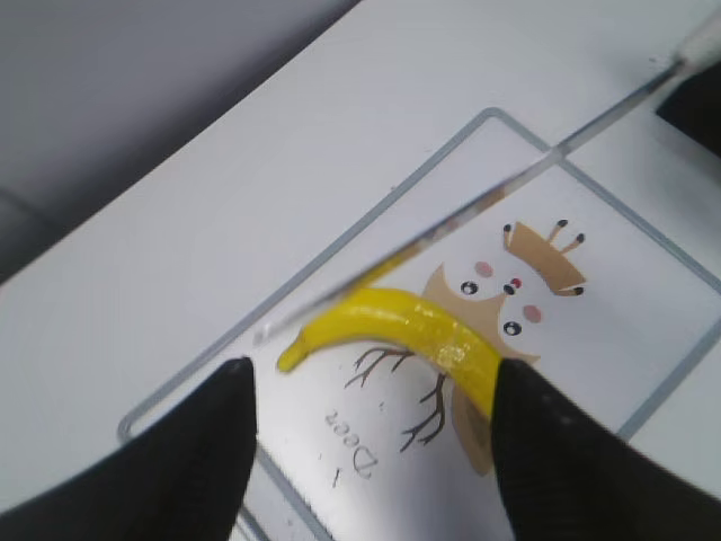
The distance from the fingertips to the banana is 220 mm.
